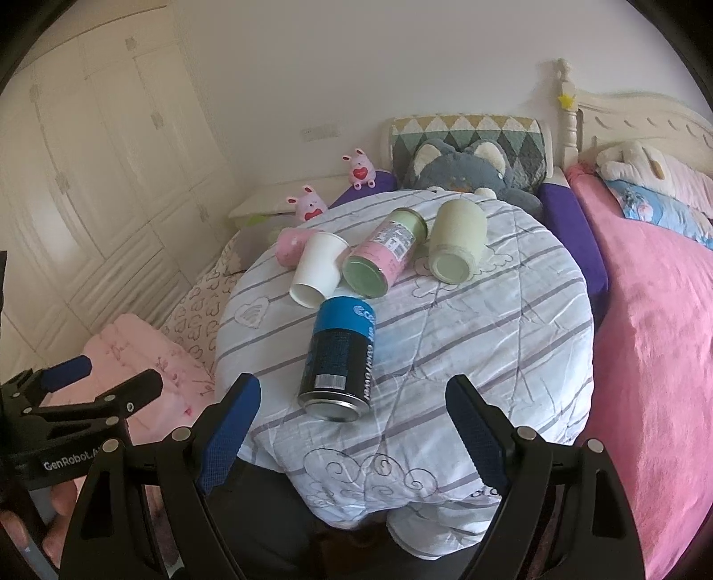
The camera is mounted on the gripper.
(1) camera frame is x right, y up, z backward. where is the pale green jar, in inches?
Solution: 4.9, 3.0, -12.0
